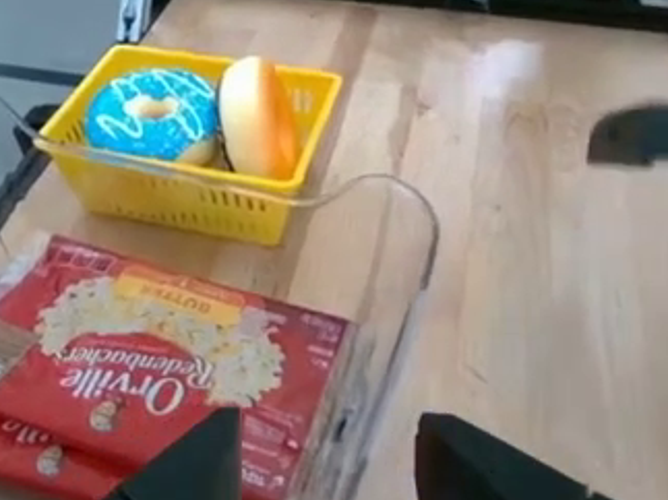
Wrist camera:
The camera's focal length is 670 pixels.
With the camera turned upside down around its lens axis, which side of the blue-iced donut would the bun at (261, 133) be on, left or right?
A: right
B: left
B
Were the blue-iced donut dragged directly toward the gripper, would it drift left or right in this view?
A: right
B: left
A
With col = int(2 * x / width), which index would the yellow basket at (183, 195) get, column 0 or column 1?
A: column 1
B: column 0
B
